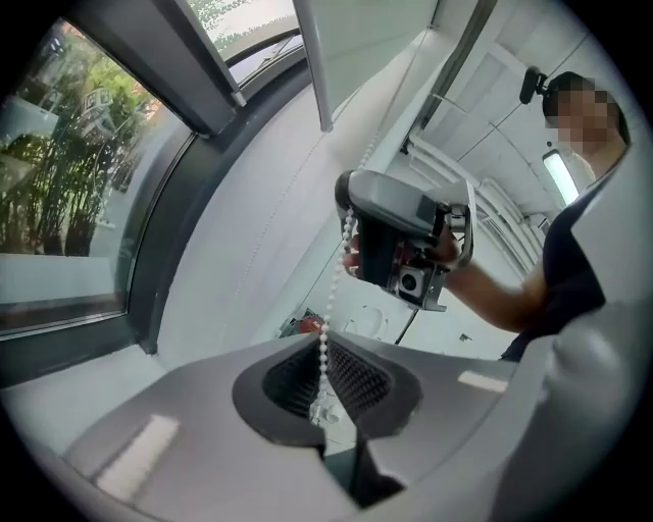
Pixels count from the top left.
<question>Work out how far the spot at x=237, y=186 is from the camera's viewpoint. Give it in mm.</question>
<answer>Maybe 255 mm.</answer>
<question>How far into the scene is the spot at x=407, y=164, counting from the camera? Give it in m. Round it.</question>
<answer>It's roughly 1.77 m from the lens.</answer>
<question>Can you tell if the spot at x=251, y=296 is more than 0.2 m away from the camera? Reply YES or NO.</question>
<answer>YES</answer>
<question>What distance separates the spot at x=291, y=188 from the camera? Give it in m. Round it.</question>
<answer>0.24 m, roughly.</answer>
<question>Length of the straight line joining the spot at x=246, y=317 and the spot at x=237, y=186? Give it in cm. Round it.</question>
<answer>roughly 25 cm</answer>
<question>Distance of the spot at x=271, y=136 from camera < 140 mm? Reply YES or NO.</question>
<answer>NO</answer>
